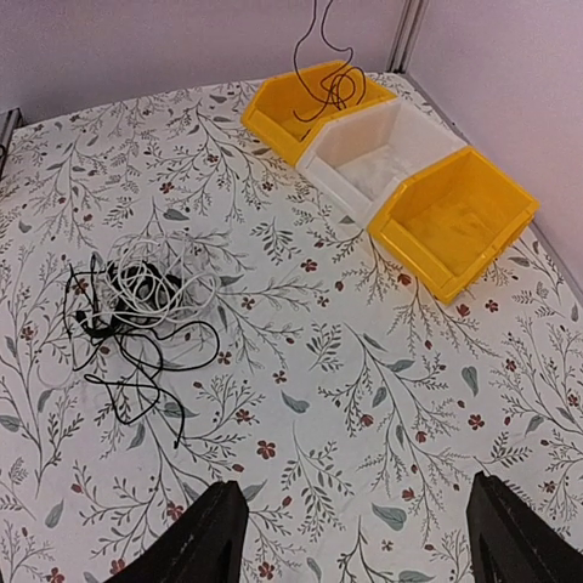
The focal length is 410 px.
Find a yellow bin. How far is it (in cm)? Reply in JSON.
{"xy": [453, 215], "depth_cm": 52.1}
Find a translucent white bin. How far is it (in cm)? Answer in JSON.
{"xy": [364, 152], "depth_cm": 55.1}
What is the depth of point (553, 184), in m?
0.530
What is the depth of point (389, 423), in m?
0.363
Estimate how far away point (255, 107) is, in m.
0.503
